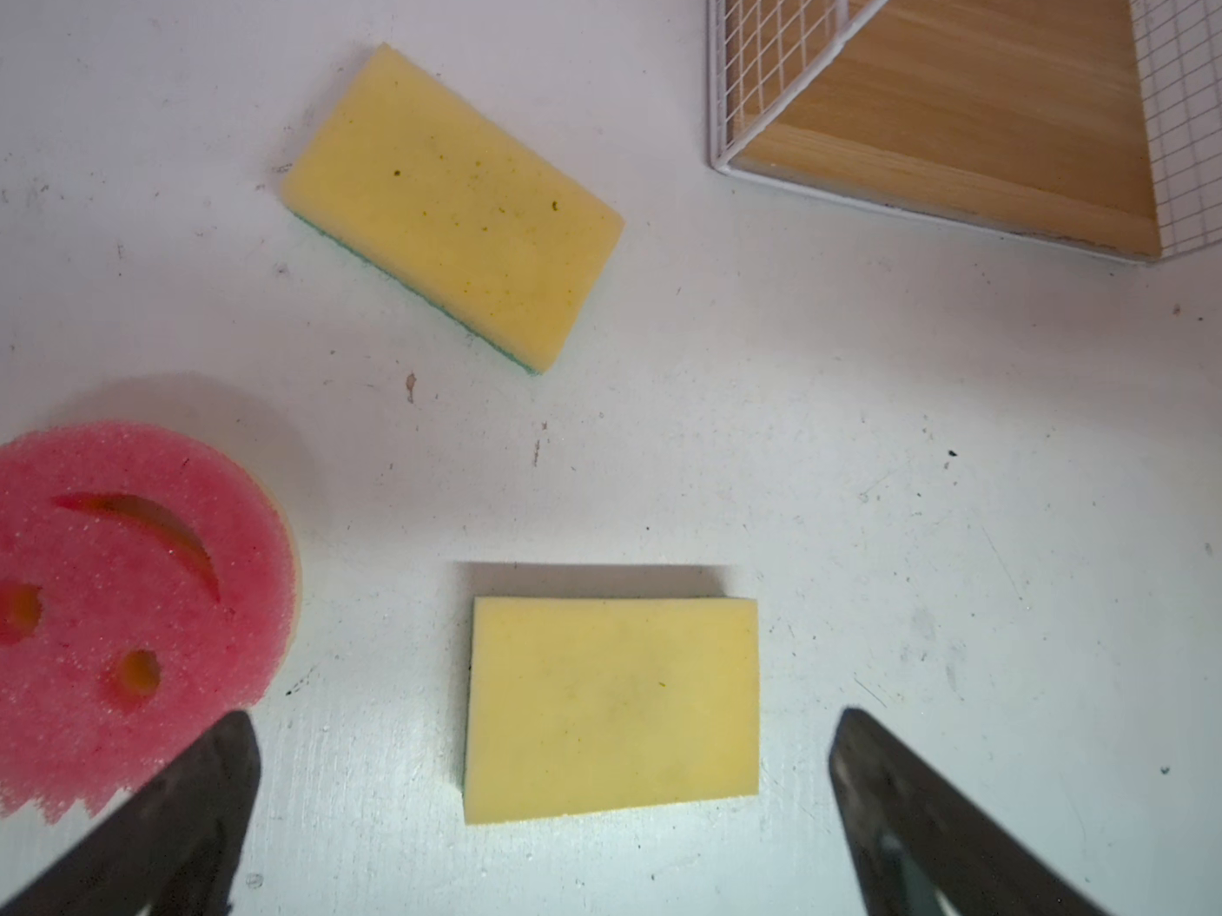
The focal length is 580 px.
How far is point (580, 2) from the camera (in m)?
0.274
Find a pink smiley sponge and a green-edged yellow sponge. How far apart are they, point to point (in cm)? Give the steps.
Pink smiley sponge: pixel (82, 617), depth ≈ 15.9 cm
Green-edged yellow sponge: pixel (412, 180), depth ≈ 21.8 cm
Difference across the image ≈ 15.5 cm
Depth difference = 21.8 - 15.9 = 5.9 cm
Distance = √(difference across the image² + depth difference²) = √(15.5² + 5.9²) = 16.6 cm
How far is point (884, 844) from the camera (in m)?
0.081
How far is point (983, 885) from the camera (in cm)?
6.4
